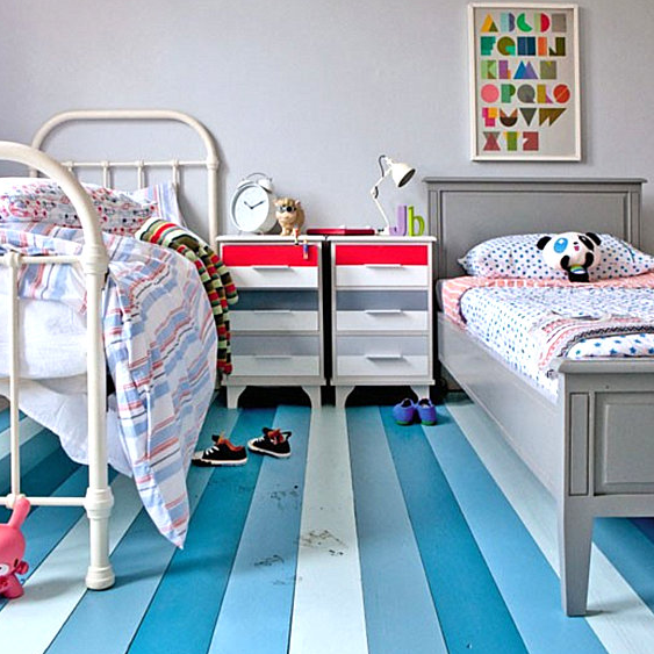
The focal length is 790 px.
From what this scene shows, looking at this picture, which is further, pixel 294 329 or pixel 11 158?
pixel 294 329

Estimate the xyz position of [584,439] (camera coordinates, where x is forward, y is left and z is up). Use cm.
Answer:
(136, -44, -19)

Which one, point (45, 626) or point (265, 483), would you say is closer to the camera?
point (45, 626)

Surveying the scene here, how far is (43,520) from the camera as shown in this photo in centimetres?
182

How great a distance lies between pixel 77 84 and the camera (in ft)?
11.3

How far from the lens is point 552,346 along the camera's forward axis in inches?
60.2

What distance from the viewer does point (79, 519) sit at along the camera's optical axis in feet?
6.02

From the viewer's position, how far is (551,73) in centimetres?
349

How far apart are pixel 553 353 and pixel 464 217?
202 centimetres

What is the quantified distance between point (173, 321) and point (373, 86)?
2.00 meters

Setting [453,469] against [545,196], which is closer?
[453,469]

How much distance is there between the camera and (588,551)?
1.34m

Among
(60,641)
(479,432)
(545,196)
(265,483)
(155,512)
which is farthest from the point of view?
(545,196)

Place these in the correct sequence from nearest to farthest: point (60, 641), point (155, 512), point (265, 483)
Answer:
point (60, 641) < point (155, 512) < point (265, 483)

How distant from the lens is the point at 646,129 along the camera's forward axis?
3.55 meters

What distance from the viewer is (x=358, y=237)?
3.11 metres

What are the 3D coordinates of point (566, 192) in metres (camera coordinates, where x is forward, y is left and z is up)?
(3.46, -1.05, 0.59)

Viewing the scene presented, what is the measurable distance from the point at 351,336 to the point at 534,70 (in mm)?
1476

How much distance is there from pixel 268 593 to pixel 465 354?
4.31 ft

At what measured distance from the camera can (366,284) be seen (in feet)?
10.2

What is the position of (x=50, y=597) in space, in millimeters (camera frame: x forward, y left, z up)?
(1427, 502, -492)

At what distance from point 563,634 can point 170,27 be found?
119 inches

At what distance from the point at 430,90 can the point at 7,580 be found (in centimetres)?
277
